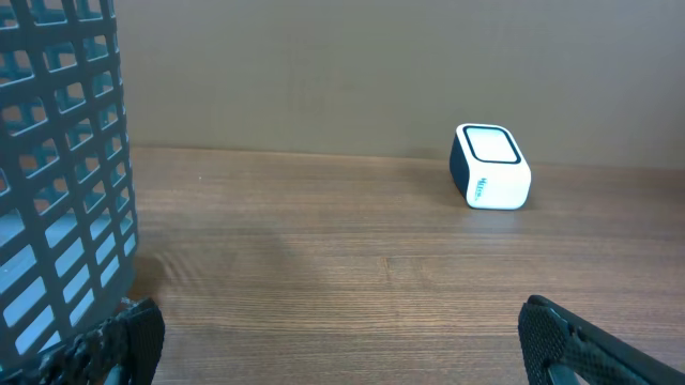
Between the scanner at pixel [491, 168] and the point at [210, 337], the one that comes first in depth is the point at [210, 337].
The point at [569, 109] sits 608 millimetres from the camera.
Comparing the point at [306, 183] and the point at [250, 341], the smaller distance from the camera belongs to the point at [250, 341].
